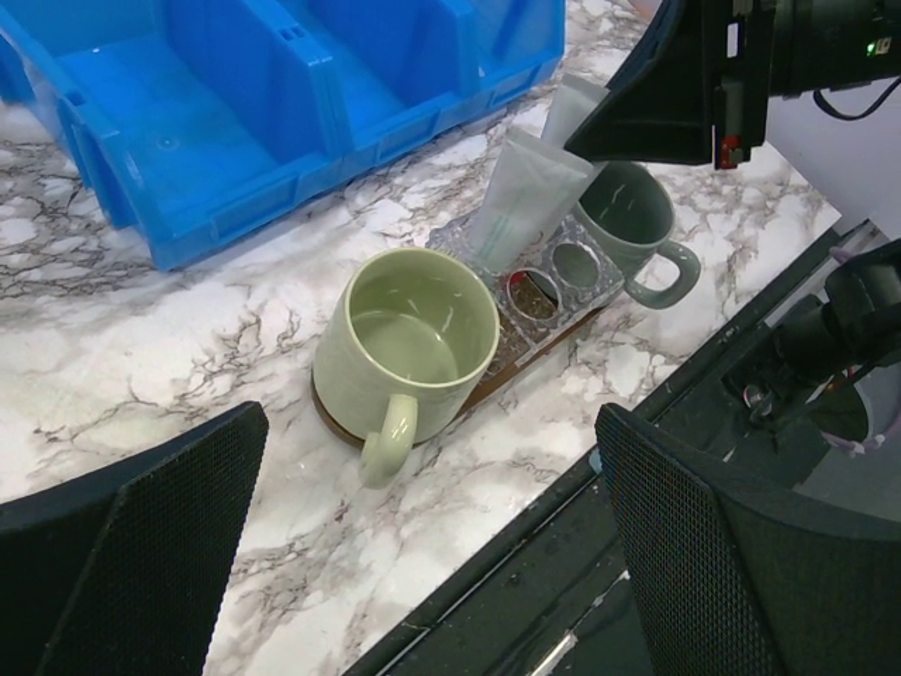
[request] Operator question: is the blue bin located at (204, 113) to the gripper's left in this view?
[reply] Yes
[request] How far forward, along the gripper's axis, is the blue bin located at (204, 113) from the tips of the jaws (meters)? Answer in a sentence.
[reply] The approach-axis offset between the TCP and the blue bin located at (204, 113) is 0.364 meters.
